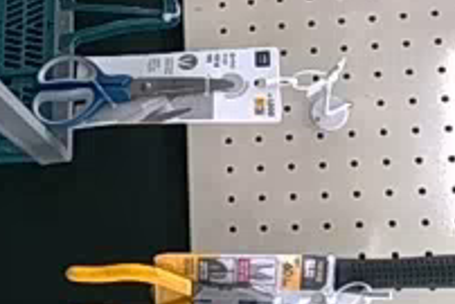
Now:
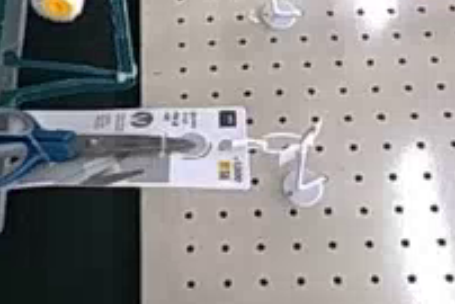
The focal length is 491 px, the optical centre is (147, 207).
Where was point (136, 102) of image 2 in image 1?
[180, 40]
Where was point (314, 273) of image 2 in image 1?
[336, 188]
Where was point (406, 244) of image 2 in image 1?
[420, 161]
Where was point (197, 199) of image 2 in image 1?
[235, 126]
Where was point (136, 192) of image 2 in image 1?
[183, 126]
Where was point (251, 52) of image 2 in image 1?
out of view
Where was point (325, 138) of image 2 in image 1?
[352, 66]
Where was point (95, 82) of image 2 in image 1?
[144, 22]
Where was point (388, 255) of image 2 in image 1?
[403, 171]
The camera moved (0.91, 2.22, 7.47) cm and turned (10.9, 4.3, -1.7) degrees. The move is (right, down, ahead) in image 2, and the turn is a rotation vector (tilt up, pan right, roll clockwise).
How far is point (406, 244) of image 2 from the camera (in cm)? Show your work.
Match in image 1: (420, 161)
Lens distortion: small
Without the rotation = (420, 161) rotated by (-10.9, -4.3, 1.7) degrees = (374, 262)
Disparity in x = 374 - 406 = -32 px
Pixels from centre = 374 - 147 = 227 px
Depth = (focal length * move right - pixels from centre * move ahead) / disparity = (491 * 0.91 - 227 * 7.47) / (-32) = (446.81 - 1695.69) / (-32) = -1248.88 / (-32) = 39.0 cm
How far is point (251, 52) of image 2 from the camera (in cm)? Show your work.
Match in image 1: out of view, so can't triangulate
Estimated depth ~ 46.3 cm
